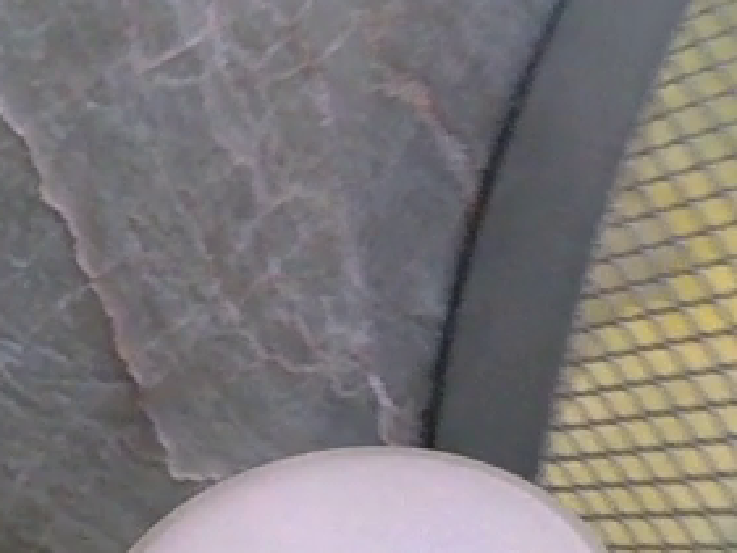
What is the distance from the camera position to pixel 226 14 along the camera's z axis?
87mm

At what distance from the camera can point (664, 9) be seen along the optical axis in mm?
104

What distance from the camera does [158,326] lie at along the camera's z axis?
0.302 feet

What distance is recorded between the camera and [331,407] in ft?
0.363

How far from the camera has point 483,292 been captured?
4.33 inches

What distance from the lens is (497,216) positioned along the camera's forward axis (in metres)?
0.110

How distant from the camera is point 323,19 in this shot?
0.094m

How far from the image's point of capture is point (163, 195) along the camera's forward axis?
0.088m

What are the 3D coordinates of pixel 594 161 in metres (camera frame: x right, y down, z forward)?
(0.023, -0.012, 0.104)

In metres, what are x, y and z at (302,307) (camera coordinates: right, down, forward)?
(-0.007, 0.003, 0.103)

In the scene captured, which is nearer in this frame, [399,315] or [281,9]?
[281,9]

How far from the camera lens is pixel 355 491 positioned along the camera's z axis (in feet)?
0.261

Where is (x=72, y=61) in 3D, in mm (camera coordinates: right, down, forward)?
(-22, -16, 79)

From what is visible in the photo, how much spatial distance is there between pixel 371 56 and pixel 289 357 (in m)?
0.031

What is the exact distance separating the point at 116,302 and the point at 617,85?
54mm

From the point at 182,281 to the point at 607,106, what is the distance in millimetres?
46

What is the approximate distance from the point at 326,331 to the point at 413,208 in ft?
0.052

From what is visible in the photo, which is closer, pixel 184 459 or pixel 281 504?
pixel 281 504
